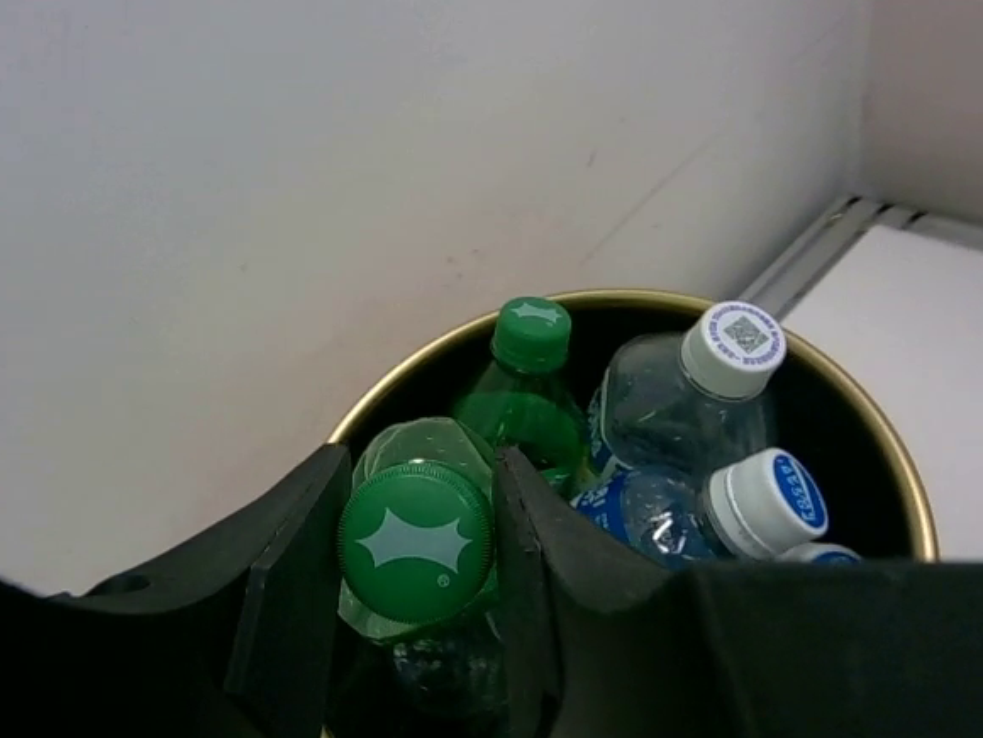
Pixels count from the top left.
Is the part of the bin located at (834, 424) lost if only the left half of the frame is kept? yes
If the aim is to nudge the plain white cap located at (733, 352) so it ends up nearer the green bottle located at (521, 404), should the gripper contact the plain white cap located at (733, 352) on its left or right side from the camera's perspective? right
Were the photo reflected across its vertical midline, where would the bin located at (834, 424) end up, left or right? left
The arm sets a ruler down so it separates the white-capped bottle located at (680, 402) from the green bottle located at (521, 404). Which side of the ruler is the white-capped bottle located at (680, 402) on in the image, right or left? right
